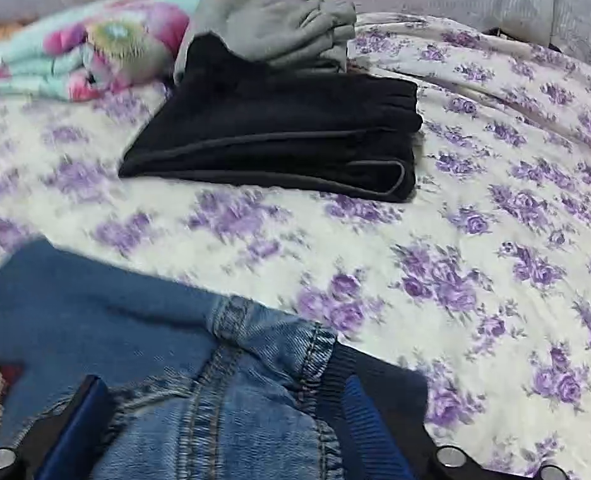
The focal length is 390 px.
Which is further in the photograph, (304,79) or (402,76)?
(402,76)

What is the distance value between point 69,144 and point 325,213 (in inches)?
10.72

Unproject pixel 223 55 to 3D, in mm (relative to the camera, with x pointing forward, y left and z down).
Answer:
(419, 76, -219)

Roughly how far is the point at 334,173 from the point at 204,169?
11.0cm

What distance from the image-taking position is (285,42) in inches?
17.79

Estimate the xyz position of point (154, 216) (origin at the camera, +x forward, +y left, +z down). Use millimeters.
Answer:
(272, 103, -19)

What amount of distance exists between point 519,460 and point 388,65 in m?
0.582

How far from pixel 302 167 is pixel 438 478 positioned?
0.281 metres

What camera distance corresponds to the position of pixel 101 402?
88mm

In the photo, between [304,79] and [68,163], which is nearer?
[68,163]

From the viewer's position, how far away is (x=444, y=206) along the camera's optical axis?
326 millimetres

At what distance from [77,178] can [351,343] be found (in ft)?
0.898

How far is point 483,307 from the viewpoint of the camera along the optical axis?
237 millimetres

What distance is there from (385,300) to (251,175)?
15.5cm

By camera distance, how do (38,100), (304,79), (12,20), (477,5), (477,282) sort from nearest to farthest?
(477,282)
(304,79)
(38,100)
(477,5)
(12,20)

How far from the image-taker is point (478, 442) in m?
0.164

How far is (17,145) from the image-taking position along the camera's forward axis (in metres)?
0.347

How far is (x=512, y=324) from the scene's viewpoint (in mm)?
228

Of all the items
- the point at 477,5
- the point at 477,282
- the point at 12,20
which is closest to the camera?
the point at 477,282

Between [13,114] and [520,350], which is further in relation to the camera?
[13,114]

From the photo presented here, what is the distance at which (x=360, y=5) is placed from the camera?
649 mm

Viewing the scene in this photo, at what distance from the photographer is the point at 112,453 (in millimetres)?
82

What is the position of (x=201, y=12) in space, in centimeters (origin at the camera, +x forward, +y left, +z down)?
(51.9, 12.8, -35.7)
